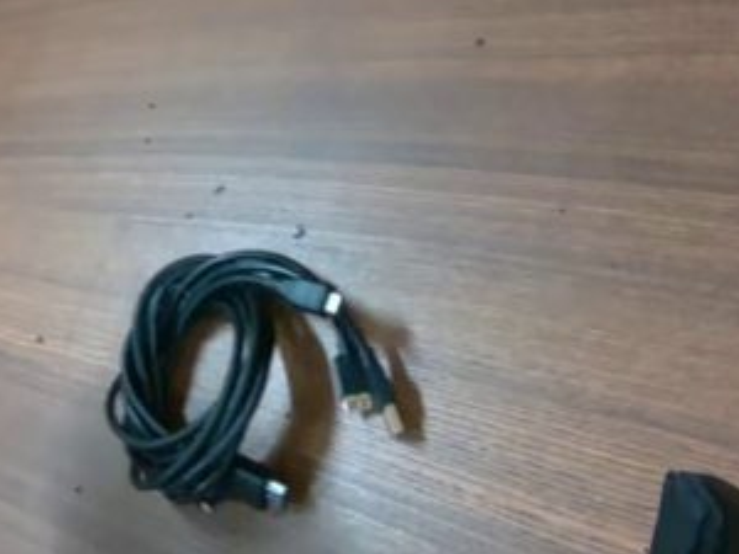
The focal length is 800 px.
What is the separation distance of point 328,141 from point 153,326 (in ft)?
0.46

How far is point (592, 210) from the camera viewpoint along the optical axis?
0.36 m

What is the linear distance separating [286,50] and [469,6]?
0.12 meters

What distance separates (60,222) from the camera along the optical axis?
524mm

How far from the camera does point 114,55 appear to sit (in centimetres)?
57.0

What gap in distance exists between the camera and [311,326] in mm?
401

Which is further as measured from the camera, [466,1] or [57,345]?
[57,345]

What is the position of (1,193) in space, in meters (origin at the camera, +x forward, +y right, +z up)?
(0.569, -0.275, 0.062)

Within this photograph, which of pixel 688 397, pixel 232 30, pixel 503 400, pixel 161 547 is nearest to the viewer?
pixel 688 397

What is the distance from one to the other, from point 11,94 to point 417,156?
0.38 m

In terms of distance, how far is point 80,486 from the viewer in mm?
429

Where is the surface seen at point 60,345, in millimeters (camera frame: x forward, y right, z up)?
(477, -190, -42)

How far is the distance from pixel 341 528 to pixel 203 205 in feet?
0.68

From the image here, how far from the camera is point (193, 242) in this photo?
0.46m

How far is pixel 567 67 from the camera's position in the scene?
39.2 cm

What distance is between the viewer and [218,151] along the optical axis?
480 mm

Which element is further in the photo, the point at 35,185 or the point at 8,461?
the point at 35,185

